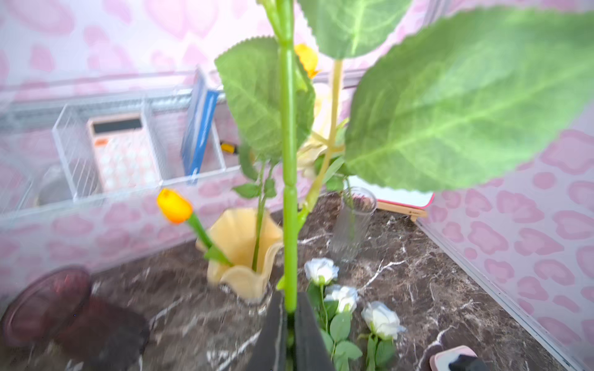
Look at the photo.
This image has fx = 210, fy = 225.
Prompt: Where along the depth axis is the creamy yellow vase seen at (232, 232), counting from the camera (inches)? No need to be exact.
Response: 16 in or so.

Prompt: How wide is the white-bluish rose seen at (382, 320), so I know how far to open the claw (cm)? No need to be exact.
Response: My estimate is 6 cm.

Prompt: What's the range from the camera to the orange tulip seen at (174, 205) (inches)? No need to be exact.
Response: The camera is 10 in from the orange tulip seen at (174, 205).

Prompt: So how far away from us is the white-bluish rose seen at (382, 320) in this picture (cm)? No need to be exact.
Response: Looks like 43 cm.

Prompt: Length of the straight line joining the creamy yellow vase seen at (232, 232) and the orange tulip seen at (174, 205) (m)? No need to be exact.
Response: Close to 0.17 m.

